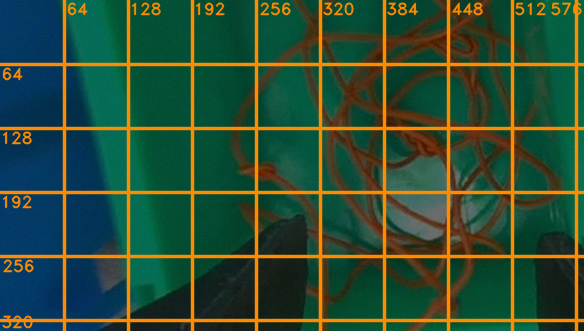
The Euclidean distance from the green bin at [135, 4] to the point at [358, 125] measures 8.5 centimeters.
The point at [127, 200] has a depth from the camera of 19.0 centimeters.
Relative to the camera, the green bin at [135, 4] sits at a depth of 19.3 centimeters.
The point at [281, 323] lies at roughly 12.0 centimeters from the camera.
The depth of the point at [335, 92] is 24.6 centimeters.
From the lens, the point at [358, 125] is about 24.6 centimeters away.
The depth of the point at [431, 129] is 24.0 centimeters.
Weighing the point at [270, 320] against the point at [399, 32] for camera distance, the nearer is the point at [270, 320].
